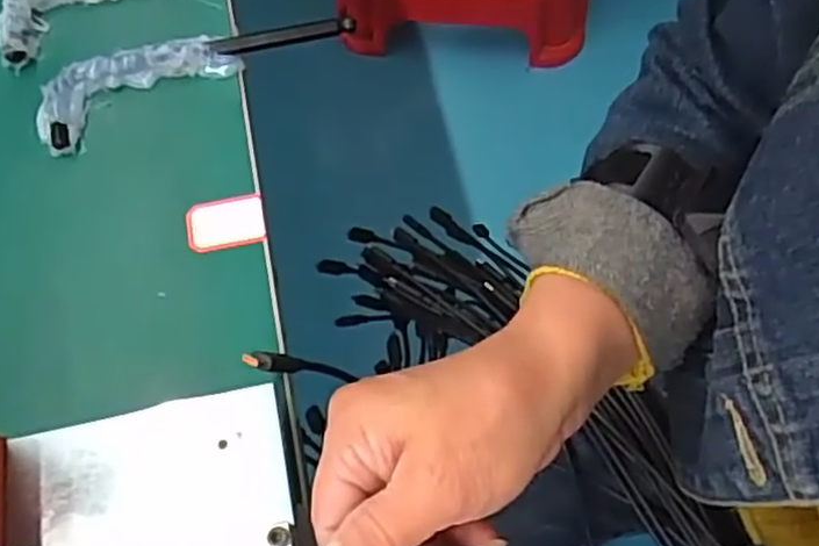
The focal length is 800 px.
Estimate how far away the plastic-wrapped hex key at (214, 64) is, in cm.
40.1
